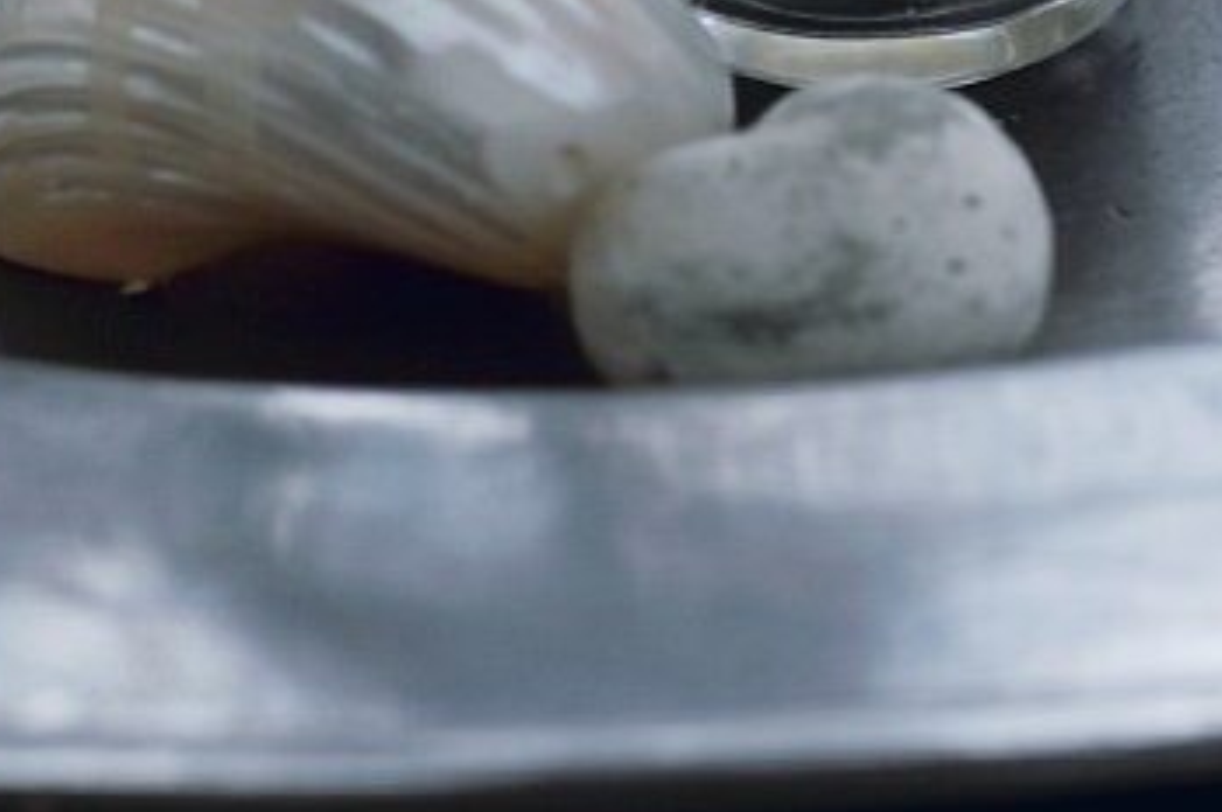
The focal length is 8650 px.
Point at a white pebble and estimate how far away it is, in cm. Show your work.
Pixel: (817, 243)
Edge pixels: (568, 292), (1045, 204)
Size in pixels = √((1045 - 568)² + (292 - 204)²) = 485 px
Real size ≈ 3.4 cm
Depth = focal length · real size / size in pixels = 8650 · 3.4 / 485 = 60.6 cm
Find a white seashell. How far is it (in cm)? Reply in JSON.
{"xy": [330, 43], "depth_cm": 61.1}
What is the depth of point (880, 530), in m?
0.571
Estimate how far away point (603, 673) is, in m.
0.558
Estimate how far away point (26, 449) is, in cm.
58.0
